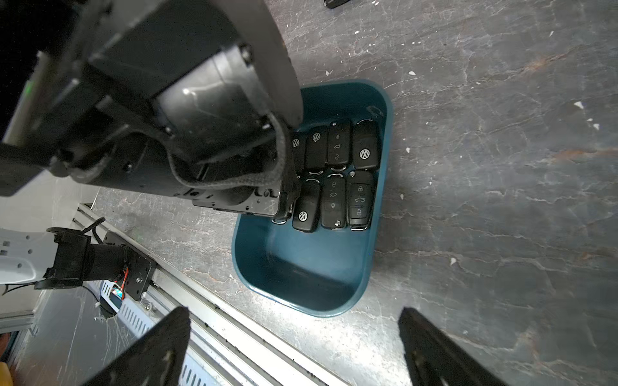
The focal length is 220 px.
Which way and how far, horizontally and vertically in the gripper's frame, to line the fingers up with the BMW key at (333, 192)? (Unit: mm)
You'd move 44 mm to the right and 35 mm down.

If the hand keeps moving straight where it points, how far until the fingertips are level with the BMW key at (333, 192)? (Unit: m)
The BMW key at (333, 192) is 0.187 m ahead.

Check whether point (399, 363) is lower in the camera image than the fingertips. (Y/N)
Y.

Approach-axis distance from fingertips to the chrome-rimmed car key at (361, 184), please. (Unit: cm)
Approximately 17.6 cm.

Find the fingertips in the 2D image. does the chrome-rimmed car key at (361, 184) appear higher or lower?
In the 2D image, the chrome-rimmed car key at (361, 184) appears higher than the fingertips.

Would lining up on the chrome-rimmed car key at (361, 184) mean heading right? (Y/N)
Y

